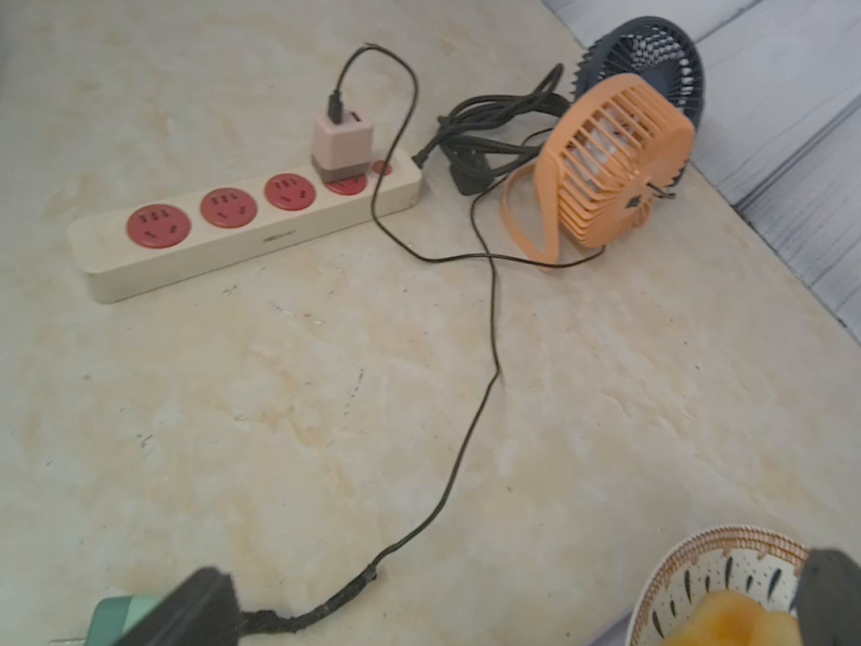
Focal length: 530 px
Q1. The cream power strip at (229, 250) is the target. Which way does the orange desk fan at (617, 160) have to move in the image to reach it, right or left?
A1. left

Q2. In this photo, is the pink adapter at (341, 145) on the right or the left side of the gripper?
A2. left

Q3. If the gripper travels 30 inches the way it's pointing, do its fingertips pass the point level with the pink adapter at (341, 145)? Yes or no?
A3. yes

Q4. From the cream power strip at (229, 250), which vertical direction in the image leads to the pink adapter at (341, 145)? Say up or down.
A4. up

